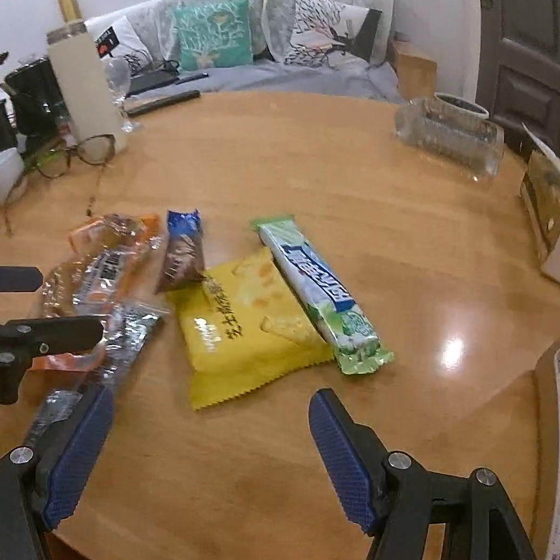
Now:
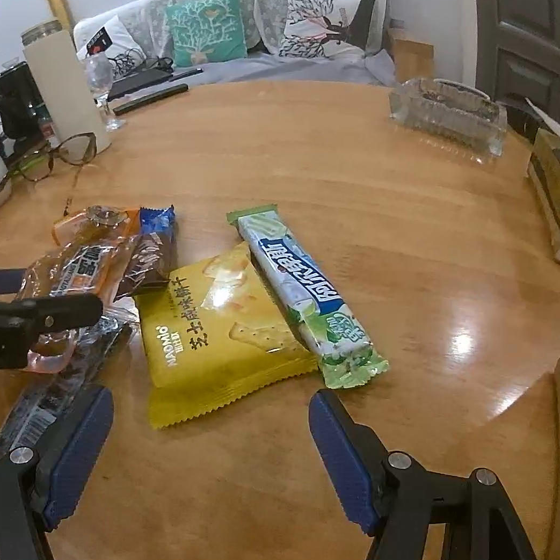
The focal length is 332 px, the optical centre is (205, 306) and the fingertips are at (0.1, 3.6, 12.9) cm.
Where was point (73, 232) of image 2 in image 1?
[91, 239]
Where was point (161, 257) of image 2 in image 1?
[195, 257]
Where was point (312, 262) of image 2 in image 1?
[328, 267]
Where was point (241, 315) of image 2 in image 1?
[270, 311]
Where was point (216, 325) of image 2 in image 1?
[248, 318]
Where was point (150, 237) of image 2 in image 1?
[180, 238]
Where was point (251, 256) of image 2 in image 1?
[274, 260]
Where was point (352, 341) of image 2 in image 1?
[363, 335]
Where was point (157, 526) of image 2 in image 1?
[194, 497]
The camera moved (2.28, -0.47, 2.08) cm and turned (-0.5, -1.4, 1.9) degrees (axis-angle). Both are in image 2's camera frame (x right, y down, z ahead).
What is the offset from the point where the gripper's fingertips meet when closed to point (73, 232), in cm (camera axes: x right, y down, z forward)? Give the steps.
Same point in image 1: (91, 239)
Lens distortion: too large to triangulate
Depth by eye: about 24.0 cm
Right of the camera: about -10.4 cm
Down from the camera: about -5.8 cm
From the fingertips = (right, down, depth) - fingertips = (-10.4, -5.8, 24.0) - (0.1, 3.6, 12.9) = (-10.5, -9.4, 11.1) cm
Would the fingertips close on that exact spot? no
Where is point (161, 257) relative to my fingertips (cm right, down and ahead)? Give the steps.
Same point in image 1: (195, 257)
Lens distortion: small
Without the rotation = (195, 257) rotated by (0.5, 1.4, -1.9) degrees = (201, 254)
Parallax in x = 201 - 161 = 40 px
Pixels from centre = 201 - 205 = -4 px
Depth = (focal length * move right - pixels from centre * move ahead) / parallax = (332 * 2.28 - (-4) * 2.08) / 40 = (756.96 - (-8.32)) / 40 = 765.28 / 40 = 19.1 cm
Right of the camera = (x - centre x) * depth / focal length = (161 - 205) * 19.1 / 332 = -2.5 cm
Down from the camera = (y - centre y) * depth / focal length = (257 - 306) * 19.1 / 332 = -2.8 cm
From the fingertips = (right, down, depth) - fingertips = (-2.5, -2.8, 19.1) - (0.1, 3.6, 12.9) = (-2.6, -6.4, 6.2) cm
Would the fingertips close on that exact spot? no
